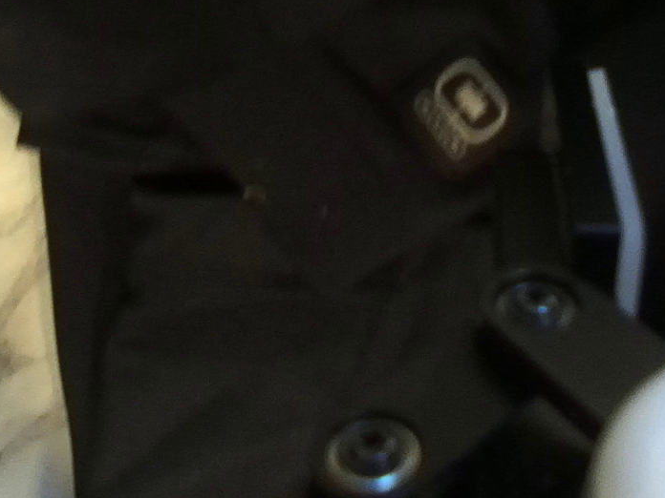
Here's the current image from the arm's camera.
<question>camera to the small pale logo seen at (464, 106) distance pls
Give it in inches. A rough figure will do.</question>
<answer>The small pale logo seen at (464, 106) is at a depth of 8 in.</answer>
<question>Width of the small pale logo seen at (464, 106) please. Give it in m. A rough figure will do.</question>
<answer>The small pale logo seen at (464, 106) is approximately 0.02 m in width.</answer>
